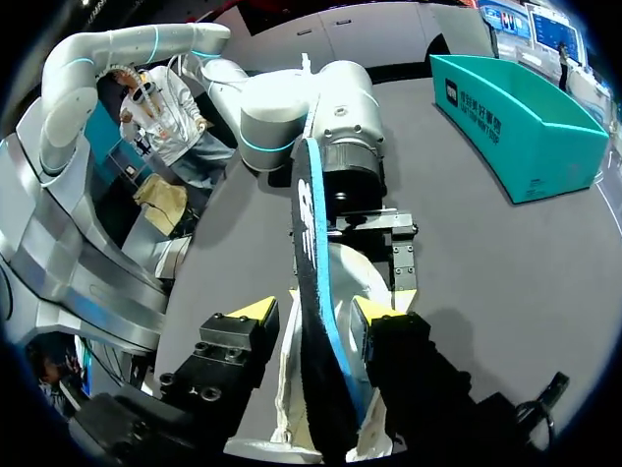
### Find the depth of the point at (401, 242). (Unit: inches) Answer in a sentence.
It's 7.4 inches away.

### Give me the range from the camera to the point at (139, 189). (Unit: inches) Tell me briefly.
60.1 inches or so.

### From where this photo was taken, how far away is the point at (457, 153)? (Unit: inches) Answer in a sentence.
It's about 11.2 inches away.

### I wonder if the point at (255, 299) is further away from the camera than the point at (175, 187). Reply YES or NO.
NO

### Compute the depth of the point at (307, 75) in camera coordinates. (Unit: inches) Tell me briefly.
9.5 inches from the camera.

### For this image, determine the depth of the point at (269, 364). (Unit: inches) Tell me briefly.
Looks like 8.4 inches.

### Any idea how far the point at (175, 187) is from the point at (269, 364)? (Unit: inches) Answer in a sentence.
It comes to 74.5 inches.

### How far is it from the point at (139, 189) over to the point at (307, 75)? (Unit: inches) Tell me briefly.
Estimated: 84.7 inches.

